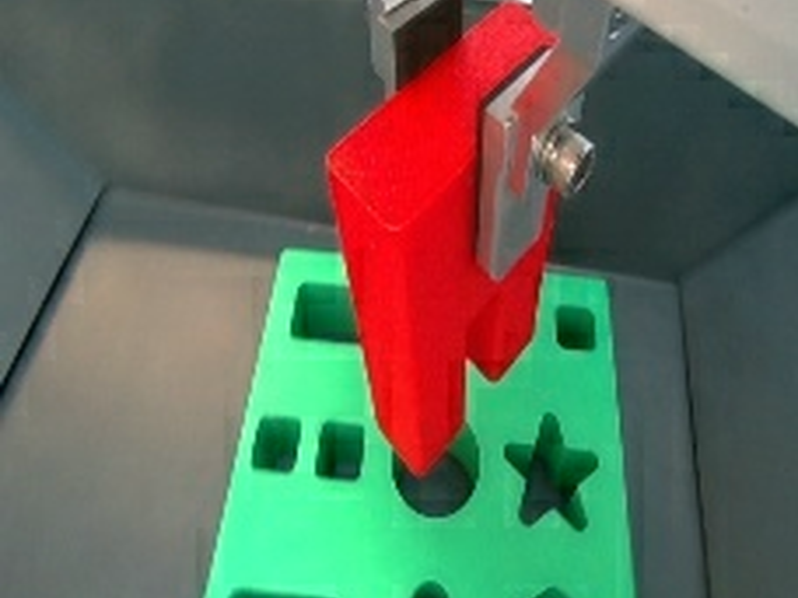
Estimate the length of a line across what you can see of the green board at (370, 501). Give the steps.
Actual span ≈ 22.7 cm
Endpoints: (229, 501), (624, 501)
Span in pixels = 624 - 229 = 395 px
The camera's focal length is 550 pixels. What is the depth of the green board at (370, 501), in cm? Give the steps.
Distance = focal length · actual span / span in pixels = 550 · 22.7 / 395 = 31.6 cm
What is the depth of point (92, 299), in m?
0.425
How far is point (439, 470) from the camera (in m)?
0.367
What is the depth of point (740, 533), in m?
0.335
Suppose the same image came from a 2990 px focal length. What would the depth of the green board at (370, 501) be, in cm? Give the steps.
Distance = focal length · actual span / span in pixels = 2990 · 22.7 / 395 = 171.8 cm
